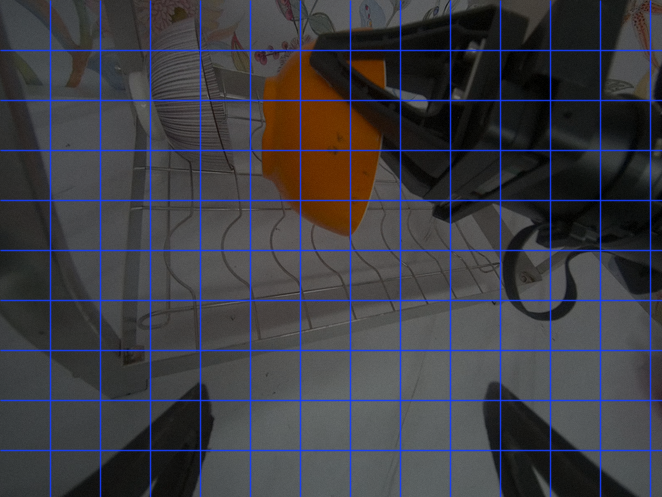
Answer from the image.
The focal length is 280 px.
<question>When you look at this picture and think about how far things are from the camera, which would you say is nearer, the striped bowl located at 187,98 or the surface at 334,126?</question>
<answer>the surface at 334,126</answer>
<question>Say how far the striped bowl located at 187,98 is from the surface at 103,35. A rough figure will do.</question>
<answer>233 millimetres</answer>
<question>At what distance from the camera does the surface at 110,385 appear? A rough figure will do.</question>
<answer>171 millimetres</answer>
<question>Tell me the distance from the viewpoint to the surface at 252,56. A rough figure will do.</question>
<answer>409 millimetres</answer>
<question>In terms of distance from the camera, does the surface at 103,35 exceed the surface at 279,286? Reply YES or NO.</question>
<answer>YES</answer>
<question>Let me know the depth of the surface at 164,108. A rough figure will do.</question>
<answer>211 millimetres</answer>
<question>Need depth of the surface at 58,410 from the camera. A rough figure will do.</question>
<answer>183 millimetres</answer>
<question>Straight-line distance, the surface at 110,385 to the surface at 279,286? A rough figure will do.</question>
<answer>131 millimetres</answer>
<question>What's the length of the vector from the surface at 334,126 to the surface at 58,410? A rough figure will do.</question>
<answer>228 millimetres</answer>
